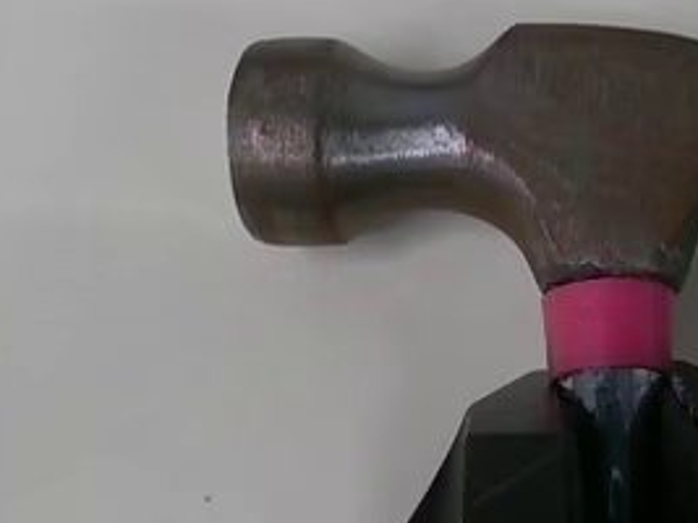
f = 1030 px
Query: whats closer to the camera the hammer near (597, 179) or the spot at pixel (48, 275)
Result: hammer near (597, 179)
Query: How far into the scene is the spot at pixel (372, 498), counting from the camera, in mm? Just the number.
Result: 104
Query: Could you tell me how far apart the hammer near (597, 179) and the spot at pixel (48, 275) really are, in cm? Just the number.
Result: 6.0
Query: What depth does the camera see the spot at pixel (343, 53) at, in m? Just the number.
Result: 0.101
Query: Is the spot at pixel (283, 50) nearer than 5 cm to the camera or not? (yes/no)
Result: no
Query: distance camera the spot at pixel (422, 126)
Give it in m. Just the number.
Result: 0.097
